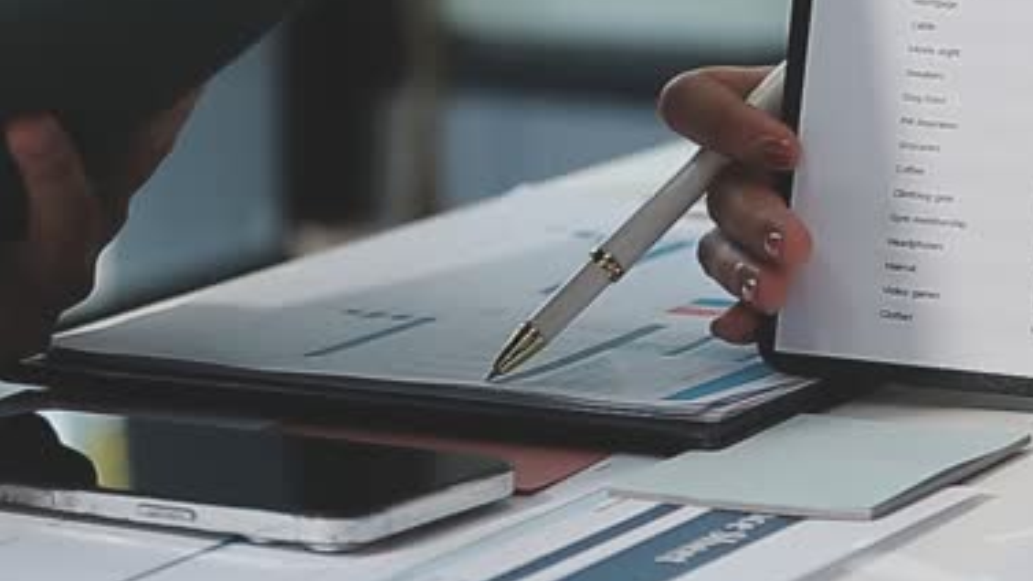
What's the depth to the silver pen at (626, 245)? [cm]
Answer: Around 123 centimetres.
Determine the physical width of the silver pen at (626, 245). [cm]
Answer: Around 1 centimetre.
